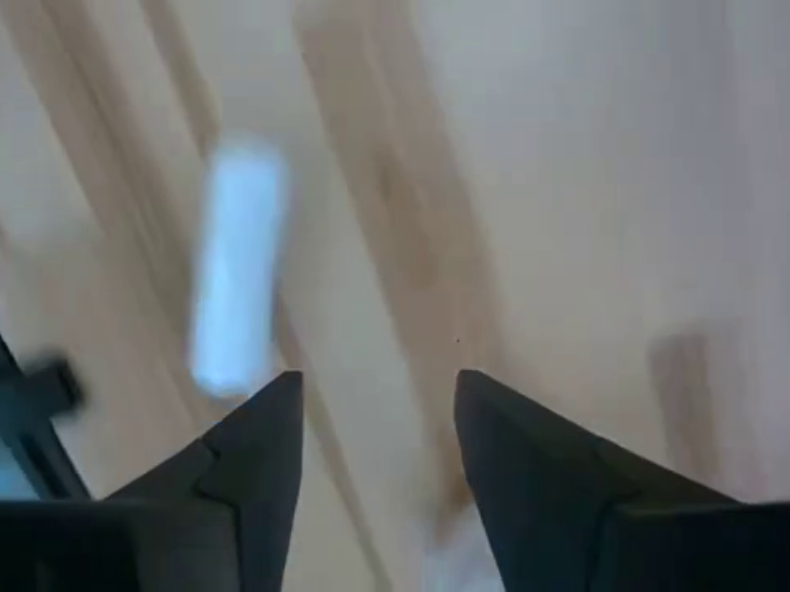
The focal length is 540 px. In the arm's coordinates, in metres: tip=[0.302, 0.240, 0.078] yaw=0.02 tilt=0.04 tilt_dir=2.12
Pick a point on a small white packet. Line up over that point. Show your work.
Small white packet: at (237, 267)
Spot straight below the gripper: (364, 267)
Gap right in the picture ≈ -0.043 m
Gap up in the picture ≈ 0.007 m
Picture right, in the arm's axes = (cos(yaw), sin(yaw)) = (cos(0.02), sin(0.02)) = (1.000, 0.020)
Picture up, in the arm's axes = (-sin(yaw), cos(yaw)) = (-0.020, 1.000)
Move = gap right * picture right + gap up * picture up = -0.043 * (1.000, 0.020) + 0.007 * (-0.020, 1.000) = (-0.043, 0.006) m
Target = tip + move = (0.302, 0.240) + (-0.043, 0.006) = (0.259, 0.246) m
Distance to move = sqrt((-0.043)^2 + 0.006^2) = 0.043 m
Lined up already (within 0.02 m)? 0.043 >= 0.02, so no
